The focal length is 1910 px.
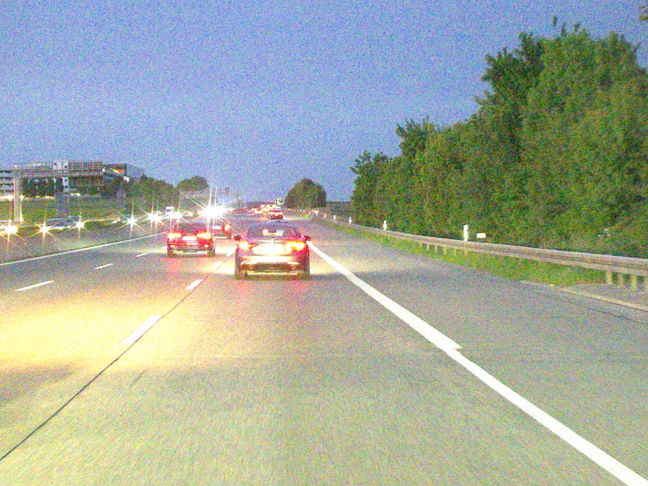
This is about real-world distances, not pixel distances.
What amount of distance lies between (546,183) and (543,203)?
4.20 metres

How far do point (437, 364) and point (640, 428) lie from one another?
606 cm

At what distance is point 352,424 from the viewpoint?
14051mm

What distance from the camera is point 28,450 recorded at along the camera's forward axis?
12538 millimetres

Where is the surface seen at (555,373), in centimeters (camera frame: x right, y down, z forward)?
(226, 127, 1859)

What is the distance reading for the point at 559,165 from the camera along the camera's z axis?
6586cm

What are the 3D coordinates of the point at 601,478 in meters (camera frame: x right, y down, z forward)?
(1.63, 1.37, 11.20)

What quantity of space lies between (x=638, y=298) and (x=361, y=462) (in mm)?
21596

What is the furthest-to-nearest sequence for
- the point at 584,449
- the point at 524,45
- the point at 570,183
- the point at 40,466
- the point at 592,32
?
the point at 524,45, the point at 592,32, the point at 570,183, the point at 584,449, the point at 40,466

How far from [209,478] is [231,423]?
123 inches

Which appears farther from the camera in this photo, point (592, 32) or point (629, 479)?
point (592, 32)

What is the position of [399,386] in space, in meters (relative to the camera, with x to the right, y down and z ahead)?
(0.68, 1.29, 17.27)

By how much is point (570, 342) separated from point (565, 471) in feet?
39.7

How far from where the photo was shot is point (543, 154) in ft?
234

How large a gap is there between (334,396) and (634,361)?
17.1 feet

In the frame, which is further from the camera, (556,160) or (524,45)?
(524,45)

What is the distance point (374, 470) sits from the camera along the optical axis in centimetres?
1159

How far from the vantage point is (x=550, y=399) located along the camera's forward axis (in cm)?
1594

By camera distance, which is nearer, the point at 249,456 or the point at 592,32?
the point at 249,456

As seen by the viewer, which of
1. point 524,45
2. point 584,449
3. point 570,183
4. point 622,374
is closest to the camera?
point 584,449

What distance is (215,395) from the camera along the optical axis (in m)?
16.4

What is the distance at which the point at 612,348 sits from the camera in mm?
22247

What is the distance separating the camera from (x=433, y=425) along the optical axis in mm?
14058
